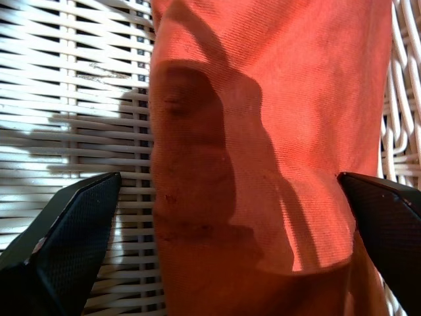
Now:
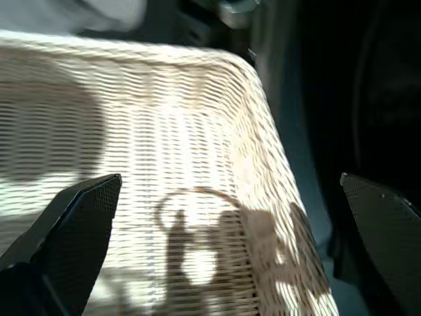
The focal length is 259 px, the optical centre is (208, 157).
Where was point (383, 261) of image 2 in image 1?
on the gripper
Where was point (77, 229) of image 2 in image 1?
on the gripper
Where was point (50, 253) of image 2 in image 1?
on the gripper
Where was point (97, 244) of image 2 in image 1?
on the gripper
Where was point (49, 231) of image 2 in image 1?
on the gripper
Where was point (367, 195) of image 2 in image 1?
on the gripper
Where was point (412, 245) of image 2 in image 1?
on the gripper
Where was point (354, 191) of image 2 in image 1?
on the gripper
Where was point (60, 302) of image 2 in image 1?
on the gripper
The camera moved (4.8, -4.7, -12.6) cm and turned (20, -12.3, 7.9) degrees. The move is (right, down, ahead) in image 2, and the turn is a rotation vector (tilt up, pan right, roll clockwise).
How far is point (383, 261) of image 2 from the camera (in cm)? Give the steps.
In image 1: it moves with the camera, so can't triangulate
Depth by eye ≈ 8.2 cm
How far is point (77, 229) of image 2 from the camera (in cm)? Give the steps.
In image 1: it moves with the camera, so can't triangulate
Depth by eye ≈ 7.4 cm
